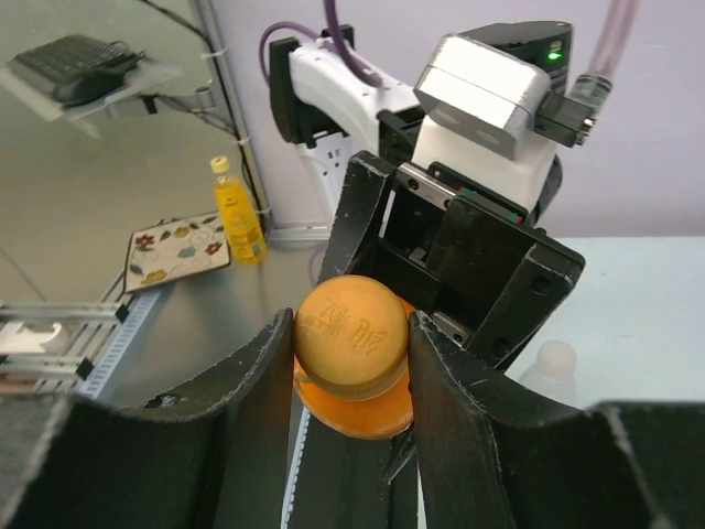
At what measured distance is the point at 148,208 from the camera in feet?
3.313

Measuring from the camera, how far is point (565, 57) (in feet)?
0.700

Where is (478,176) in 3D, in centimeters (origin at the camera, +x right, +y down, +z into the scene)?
(5.4, -4.0, 19.2)

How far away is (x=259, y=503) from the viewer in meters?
0.082

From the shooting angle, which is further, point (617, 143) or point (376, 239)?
point (617, 143)

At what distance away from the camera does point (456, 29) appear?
667 mm

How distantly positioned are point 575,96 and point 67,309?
36.30 inches

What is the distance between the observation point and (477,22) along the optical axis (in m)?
0.658

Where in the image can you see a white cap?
(557, 359)

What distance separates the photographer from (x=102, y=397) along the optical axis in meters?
0.679

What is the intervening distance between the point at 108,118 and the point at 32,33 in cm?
17.6

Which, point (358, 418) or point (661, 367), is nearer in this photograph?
point (358, 418)

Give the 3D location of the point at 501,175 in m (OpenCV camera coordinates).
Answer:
(0.062, -0.040, 0.186)

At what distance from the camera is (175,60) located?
2.394 ft

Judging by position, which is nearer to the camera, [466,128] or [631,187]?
[466,128]

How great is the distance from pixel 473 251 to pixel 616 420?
0.550ft

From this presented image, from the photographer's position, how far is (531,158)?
0.176 m

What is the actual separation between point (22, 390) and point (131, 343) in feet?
0.595
